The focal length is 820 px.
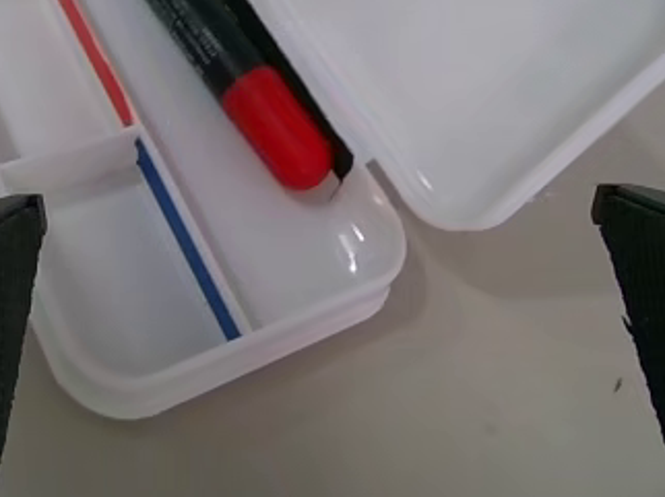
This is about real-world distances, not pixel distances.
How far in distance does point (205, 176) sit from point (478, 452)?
3.59 inches

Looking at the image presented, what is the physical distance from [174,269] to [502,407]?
83mm

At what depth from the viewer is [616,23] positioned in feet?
0.536

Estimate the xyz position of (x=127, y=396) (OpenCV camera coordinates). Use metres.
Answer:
(-0.041, 0.029, 0.164)

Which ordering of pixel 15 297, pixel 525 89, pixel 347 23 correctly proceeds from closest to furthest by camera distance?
pixel 15 297 → pixel 525 89 → pixel 347 23

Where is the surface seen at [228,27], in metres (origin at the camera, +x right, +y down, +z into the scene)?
(-0.028, -0.059, 0.212)

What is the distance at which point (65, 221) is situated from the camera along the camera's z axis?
189 millimetres

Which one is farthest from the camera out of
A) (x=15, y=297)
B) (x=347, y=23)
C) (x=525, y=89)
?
(x=347, y=23)

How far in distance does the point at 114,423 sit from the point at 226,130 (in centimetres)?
8.2

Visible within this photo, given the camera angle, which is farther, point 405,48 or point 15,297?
point 405,48

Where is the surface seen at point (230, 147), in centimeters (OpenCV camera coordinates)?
(-2.7, -2.7, 21.2)

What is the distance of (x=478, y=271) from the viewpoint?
21.5cm

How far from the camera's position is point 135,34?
224mm

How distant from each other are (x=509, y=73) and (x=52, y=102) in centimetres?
11.5

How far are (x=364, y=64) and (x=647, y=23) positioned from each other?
0.073m

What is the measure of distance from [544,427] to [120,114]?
4.96 inches

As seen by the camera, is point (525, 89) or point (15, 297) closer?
point (15, 297)

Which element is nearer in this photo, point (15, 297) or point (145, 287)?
point (15, 297)

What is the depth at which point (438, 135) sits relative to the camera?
19.7 cm

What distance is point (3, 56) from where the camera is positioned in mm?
209

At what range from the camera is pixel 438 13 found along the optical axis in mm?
192

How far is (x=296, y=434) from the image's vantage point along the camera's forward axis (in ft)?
0.598

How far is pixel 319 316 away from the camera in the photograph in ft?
0.605
